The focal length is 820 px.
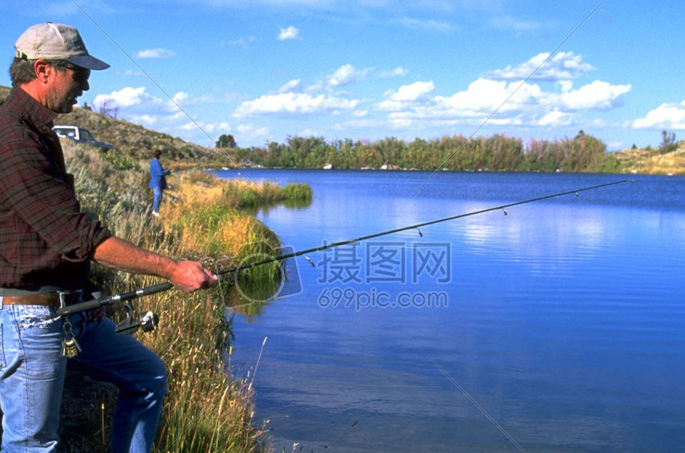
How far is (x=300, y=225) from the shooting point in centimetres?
2589

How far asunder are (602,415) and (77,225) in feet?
19.7

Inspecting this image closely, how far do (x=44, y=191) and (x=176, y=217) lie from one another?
1369 cm

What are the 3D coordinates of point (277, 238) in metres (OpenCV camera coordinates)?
(-1.36, 0.25, 17.39)

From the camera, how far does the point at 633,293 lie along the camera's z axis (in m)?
14.0

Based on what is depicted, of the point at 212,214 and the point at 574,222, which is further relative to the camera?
the point at 574,222

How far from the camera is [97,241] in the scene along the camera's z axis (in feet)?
9.28

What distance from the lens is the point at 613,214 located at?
34201 millimetres

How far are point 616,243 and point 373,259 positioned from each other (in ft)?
24.3

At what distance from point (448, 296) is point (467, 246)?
23.2 ft

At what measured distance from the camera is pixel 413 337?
35.3 feet

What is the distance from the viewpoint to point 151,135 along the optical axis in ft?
220

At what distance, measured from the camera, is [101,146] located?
31.6 meters

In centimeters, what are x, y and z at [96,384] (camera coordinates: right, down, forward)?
(-166, 107, 554)

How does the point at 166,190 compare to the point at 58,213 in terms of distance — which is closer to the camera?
the point at 58,213

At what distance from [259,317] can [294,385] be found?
13.0 feet

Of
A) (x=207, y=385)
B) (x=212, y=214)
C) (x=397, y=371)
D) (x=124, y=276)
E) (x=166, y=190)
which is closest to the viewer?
(x=207, y=385)

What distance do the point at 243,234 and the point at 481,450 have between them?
347 inches

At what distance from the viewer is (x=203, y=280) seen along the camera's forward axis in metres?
3.04

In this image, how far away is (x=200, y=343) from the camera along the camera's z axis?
6.95 metres

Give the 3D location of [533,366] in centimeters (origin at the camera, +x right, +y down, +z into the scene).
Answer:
(216, 158, 929)

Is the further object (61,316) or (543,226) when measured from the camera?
(543,226)

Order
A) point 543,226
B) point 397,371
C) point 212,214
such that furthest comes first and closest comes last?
point 543,226
point 212,214
point 397,371
